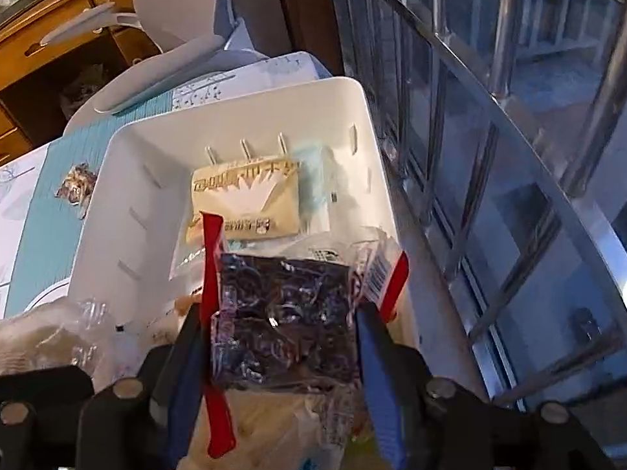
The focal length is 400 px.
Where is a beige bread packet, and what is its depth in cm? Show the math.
Pixel: (254, 194)
Edges: (191, 202), (298, 196)
Size in the image = √((298 - 191)² + (202 - 196)²) = 107 px
Real size ≈ 10.4 cm
Distance from the camera = focal length × real size / size in the image = 400 × 10.4 / 107 = 38.9 cm
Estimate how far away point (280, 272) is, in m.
0.116
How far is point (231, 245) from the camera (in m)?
0.345
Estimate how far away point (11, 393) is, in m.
0.093
